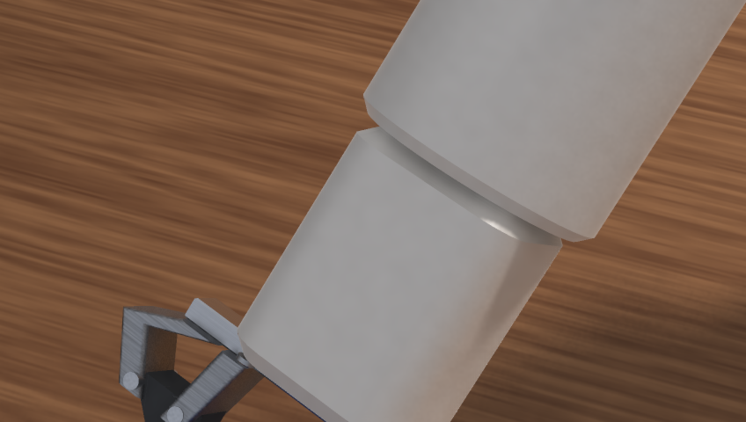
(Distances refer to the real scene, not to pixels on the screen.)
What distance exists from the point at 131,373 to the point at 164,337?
15mm

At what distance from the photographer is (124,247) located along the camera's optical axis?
60.1cm

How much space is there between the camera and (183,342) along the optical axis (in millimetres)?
567

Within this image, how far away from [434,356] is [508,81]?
64mm

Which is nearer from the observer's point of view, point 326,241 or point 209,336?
point 326,241

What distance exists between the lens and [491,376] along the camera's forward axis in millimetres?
555

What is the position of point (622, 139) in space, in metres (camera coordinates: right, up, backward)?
(0.056, 0.016, -0.346)

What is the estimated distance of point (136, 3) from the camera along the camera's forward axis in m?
0.705

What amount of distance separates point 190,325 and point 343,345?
5.3 centimetres

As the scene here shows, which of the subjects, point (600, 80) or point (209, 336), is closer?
point (600, 80)

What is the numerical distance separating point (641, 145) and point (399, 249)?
6.0 centimetres

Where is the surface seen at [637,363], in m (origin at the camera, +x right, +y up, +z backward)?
(0.095, -0.055, -0.558)

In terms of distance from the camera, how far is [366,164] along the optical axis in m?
0.352

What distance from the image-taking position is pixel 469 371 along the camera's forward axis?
0.375 metres

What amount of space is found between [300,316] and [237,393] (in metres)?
0.047

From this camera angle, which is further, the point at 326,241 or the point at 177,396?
the point at 177,396

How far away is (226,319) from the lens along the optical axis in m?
0.387

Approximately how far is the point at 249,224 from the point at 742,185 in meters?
0.197

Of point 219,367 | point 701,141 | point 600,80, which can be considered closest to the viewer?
point 600,80

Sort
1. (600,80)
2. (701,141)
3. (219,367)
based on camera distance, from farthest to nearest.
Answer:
1. (701,141)
2. (219,367)
3. (600,80)

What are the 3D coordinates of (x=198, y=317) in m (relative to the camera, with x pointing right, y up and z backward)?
(-0.044, -0.027, -0.389)

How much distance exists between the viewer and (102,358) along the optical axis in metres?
0.563

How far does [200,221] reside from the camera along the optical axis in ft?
2.001
